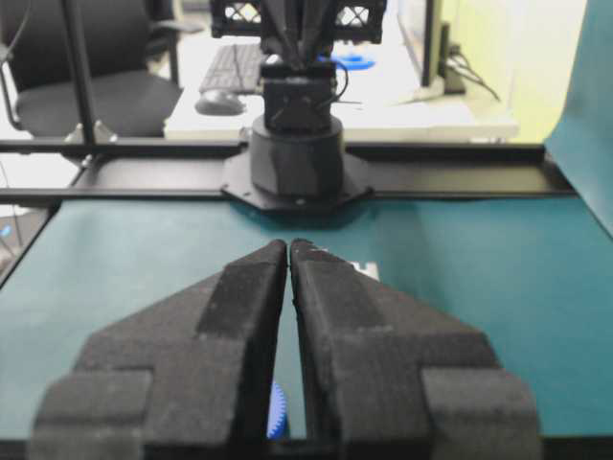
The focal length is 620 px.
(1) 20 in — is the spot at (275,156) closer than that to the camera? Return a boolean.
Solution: False
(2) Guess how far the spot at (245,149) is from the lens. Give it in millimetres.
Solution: Roughly 959 mm
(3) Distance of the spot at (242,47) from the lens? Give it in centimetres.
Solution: Roughly 153.6 cm
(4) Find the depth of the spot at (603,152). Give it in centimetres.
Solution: Roughly 77.8 cm
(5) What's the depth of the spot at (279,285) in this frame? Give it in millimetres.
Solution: Roughly 114 mm
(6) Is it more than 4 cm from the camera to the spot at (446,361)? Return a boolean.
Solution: True
